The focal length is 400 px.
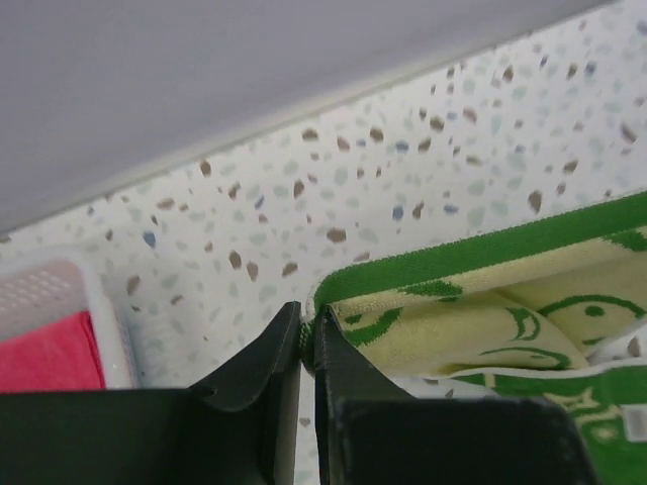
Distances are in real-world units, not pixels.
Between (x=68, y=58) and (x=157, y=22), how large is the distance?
8.3 cm

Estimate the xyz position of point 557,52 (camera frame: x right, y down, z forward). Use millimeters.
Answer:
(276, -235, 473)

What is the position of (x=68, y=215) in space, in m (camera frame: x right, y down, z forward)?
(-0.306, -0.035, 0.456)

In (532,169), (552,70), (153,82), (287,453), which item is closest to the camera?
(287,453)

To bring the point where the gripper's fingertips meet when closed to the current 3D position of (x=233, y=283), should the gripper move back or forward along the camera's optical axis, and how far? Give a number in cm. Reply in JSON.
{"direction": "forward", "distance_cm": 27.3}

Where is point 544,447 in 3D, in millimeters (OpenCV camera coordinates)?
(17, 16, 31)

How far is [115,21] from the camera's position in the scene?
1.059 feet

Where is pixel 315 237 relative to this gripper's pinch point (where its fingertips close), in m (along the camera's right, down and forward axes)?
(-0.007, -0.033, 0.280)

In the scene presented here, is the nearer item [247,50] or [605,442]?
[605,442]

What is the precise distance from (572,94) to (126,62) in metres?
0.482

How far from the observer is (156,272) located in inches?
16.92

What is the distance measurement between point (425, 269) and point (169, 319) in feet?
1.137

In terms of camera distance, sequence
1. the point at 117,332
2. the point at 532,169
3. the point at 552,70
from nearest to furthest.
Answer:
the point at 117,332 < the point at 532,169 < the point at 552,70

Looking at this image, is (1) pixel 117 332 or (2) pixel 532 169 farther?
(2) pixel 532 169

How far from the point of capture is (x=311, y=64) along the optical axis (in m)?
0.451

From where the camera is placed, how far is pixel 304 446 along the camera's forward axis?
1.223 ft

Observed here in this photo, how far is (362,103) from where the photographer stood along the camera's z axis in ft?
1.545

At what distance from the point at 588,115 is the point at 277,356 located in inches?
19.74

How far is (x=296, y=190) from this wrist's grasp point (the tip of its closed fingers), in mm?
311

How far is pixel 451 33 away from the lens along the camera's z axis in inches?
19.10

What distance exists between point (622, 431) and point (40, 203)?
647 mm

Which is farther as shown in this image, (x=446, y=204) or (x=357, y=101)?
(x=357, y=101)

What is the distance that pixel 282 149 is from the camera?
18.17 inches

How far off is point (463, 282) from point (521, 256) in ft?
0.077

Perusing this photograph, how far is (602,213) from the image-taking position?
0.144 meters

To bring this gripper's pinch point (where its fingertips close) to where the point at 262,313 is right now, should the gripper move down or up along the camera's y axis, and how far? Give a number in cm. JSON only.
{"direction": "down", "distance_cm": 4.6}

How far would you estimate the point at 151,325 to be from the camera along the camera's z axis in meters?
0.414
